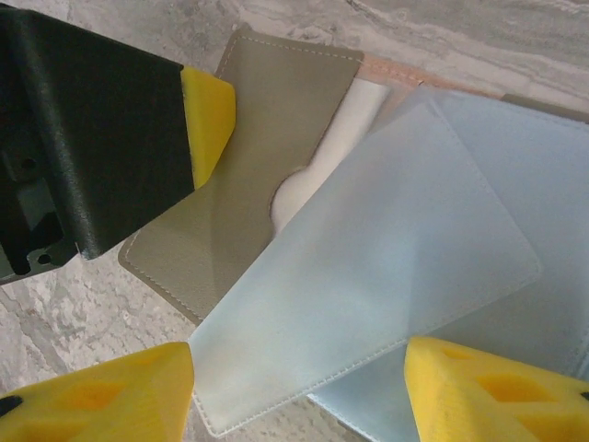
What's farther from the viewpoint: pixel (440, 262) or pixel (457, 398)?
Pixel (440, 262).
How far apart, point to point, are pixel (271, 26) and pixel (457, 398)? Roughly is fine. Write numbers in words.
Five inches.
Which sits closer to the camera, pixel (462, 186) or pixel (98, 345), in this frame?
Pixel (462, 186).
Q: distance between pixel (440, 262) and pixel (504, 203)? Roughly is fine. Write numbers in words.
One inch.
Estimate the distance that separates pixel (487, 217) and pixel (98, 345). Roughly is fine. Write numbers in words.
Six inches.
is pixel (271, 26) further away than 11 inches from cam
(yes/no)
No.
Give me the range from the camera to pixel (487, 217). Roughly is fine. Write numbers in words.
Four inches.
